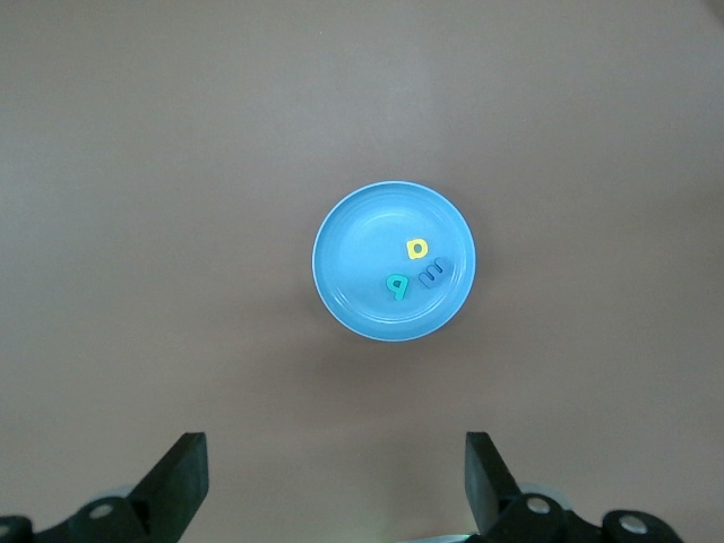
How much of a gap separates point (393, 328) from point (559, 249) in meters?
0.232

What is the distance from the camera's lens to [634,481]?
61.6 cm

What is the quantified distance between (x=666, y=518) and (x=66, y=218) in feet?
2.995

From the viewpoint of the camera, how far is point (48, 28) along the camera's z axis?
499 mm

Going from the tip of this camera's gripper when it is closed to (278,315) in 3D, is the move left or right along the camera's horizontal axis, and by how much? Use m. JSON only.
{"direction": "left", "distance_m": 0.101}

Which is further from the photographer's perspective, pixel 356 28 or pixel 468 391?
pixel 468 391

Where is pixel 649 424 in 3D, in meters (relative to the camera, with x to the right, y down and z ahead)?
(0.391, 0.204, 0.598)

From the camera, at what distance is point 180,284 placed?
0.558m

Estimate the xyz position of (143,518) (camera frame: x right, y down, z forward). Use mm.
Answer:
(-56, 61, 110)

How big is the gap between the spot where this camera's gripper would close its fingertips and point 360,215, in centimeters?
39.3

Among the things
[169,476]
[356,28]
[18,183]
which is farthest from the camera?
[18,183]

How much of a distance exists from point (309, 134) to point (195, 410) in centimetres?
39.4

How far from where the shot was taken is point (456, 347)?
575 millimetres

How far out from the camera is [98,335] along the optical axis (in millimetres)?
572

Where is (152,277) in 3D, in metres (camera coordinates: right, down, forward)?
(-0.272, 0.002, 0.557)

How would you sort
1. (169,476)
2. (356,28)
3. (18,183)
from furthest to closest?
1. (18,183)
2. (356,28)
3. (169,476)

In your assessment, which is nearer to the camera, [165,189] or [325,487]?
[165,189]

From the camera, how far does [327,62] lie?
50.6 cm

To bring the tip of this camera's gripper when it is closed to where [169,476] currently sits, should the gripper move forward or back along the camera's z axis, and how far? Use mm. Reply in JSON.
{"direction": "back", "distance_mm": 43}

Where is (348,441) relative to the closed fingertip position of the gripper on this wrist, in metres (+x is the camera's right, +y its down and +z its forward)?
(-0.012, 0.165, 0.438)

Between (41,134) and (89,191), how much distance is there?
0.084 meters

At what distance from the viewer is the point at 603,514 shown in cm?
62.5

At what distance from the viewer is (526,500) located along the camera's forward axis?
0.351ft

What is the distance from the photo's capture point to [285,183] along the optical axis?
53.3 centimetres

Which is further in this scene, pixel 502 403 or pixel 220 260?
pixel 502 403

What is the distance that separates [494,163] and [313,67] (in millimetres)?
242

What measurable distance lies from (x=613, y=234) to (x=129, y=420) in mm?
683
